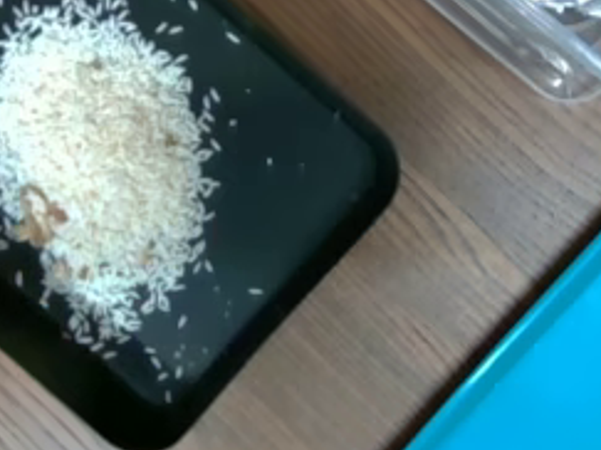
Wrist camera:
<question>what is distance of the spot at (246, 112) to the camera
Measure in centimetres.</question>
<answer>38.1</answer>
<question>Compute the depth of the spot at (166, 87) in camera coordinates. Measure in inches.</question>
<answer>15.1</answer>
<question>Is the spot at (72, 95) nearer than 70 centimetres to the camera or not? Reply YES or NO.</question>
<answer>YES</answer>
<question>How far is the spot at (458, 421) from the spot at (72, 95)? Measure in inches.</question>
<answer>9.6</answer>
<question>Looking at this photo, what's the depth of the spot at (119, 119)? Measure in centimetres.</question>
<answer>38.7</answer>
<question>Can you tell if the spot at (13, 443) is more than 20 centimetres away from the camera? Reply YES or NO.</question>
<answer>YES</answer>
